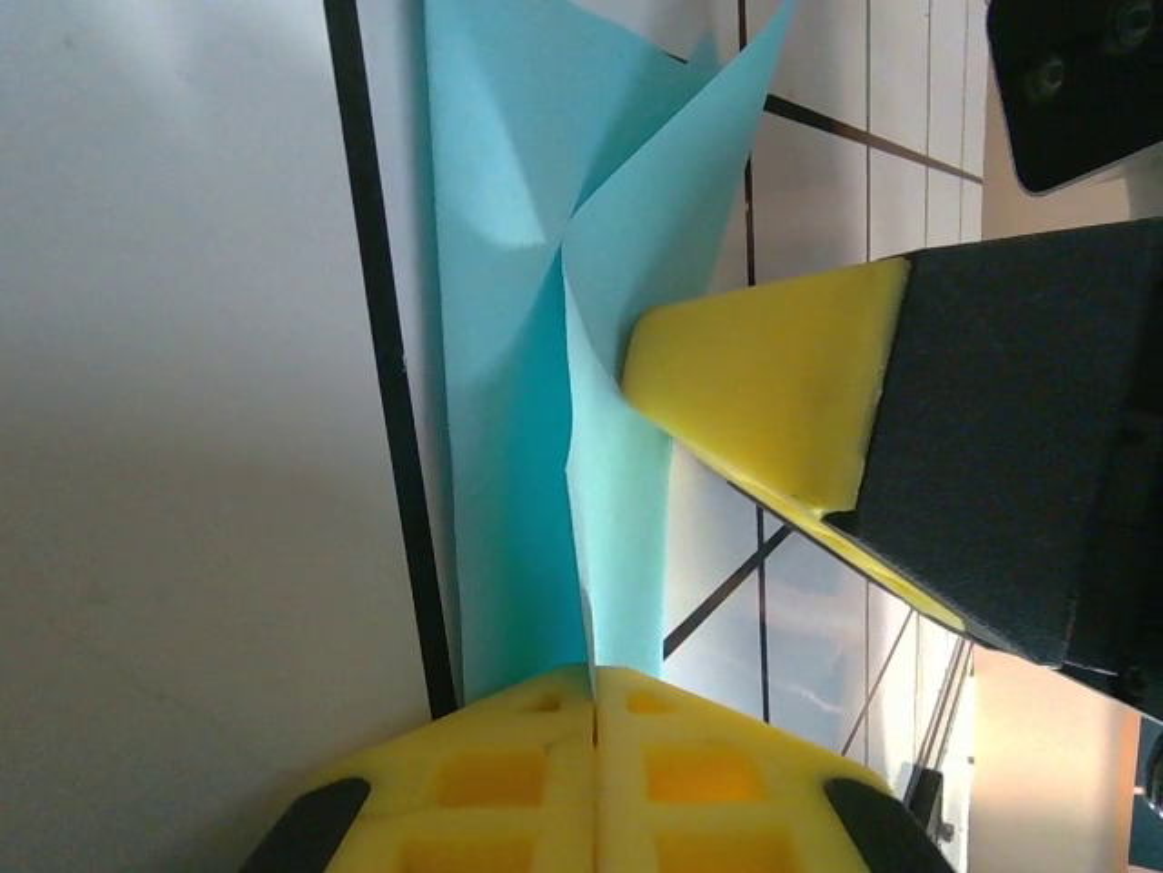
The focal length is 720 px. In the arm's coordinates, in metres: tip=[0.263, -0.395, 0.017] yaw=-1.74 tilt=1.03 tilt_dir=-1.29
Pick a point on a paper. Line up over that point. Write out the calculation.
Paper: pixel (591, 153)
Going straight down, the gripper lands at: (532, 686)
Gap right in the image: about 0.012 m
Gap up in the image: about 0.074 m
Image right, in the arm's axes = (cos(yaw), sin(yaw)) = (cos(-1.74), sin(-1.74)) = (-0.168, -0.986)
Image up, in the arm's axes = (-sin(yaw), cos(yaw)) = (0.986, -0.168)
Move = gap right * image right + gap up * image up = 0.012 * (-0.168, -0.986) + 0.074 * (0.986, -0.168) = (0.071, -0.024) m
New position = tip + move = (0.263, -0.395) + (0.071, -0.024) = (0.334, -0.419) m
Length of the move = sqrt(0.071^2 + (-0.024)^2) = 0.075 m
Lined up before moving (within 0.02 m)? 0.075 >= 0.02, so no
